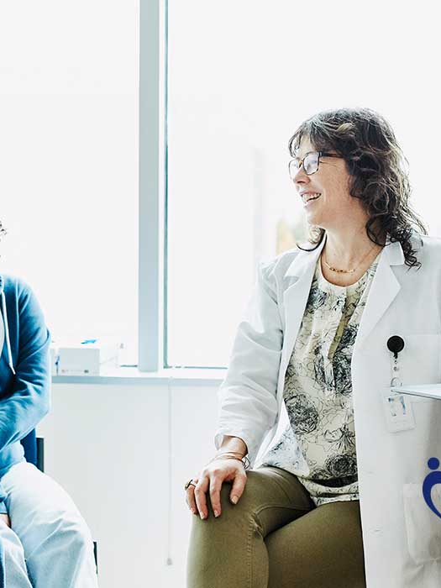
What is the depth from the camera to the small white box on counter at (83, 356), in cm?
292.0
